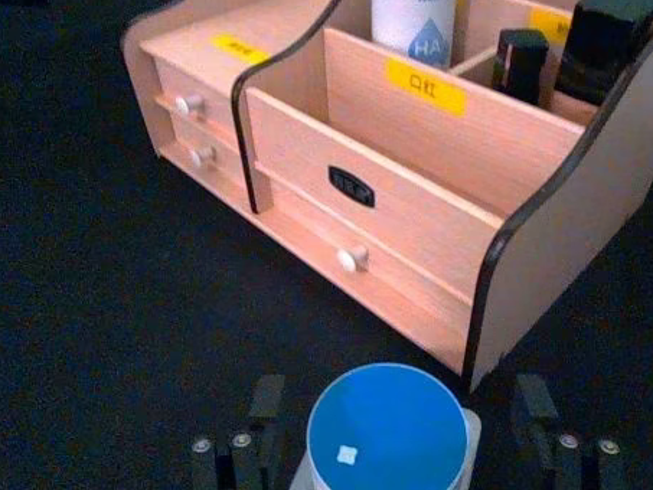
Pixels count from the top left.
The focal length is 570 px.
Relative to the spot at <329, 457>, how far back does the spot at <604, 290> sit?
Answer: 107mm
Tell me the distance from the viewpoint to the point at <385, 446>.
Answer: 188mm
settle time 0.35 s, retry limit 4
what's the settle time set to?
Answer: 0.35 s
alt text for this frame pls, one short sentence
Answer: A wooden desktop organizer with small drawers sits on a dark surface, with a blue-topped round object near the gripper.
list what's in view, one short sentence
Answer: A wooden organizer with drawers and yellow labels, a white bottle, black containers, a round object with a blue top, and the gripper's dark fingers.
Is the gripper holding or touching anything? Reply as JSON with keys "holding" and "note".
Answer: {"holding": null, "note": "jaws are open, with no clear contact with anything"}
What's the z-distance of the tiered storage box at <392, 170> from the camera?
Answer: 236mm
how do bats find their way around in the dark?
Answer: Most bats use echolocation, making high-pitched calls and listening for the echoes.
